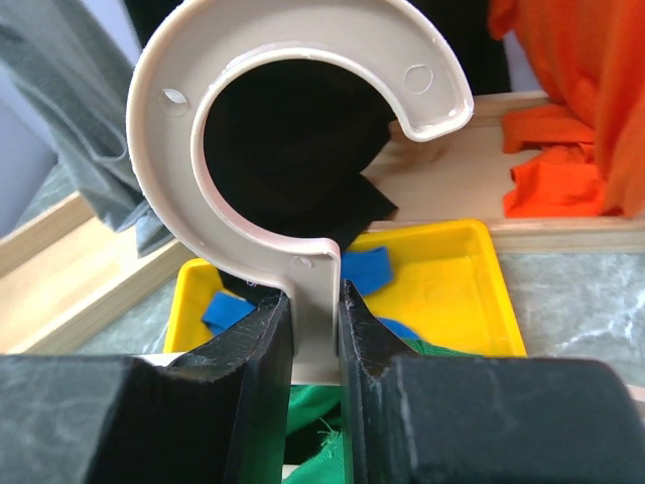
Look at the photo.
Relative to the camera, the point at 117,288 sits at a depth of 524 millimeters.
Between the thick curved hook at 162,161 and the point at 302,190, the one lying at greater depth is the point at 302,190.
In this image, the depth of the point at 186,205 is roughly 110 millimeters.
The point at 502,248 has a depth from the camera of 473 millimeters.
Along the camera's viewing axis, the point at 612,359 is 396 millimeters out.
The depth of the point at 41,291 is 603 millimeters.
Relative to the camera, the point at 571,344 sits at a depth of 412 millimeters.
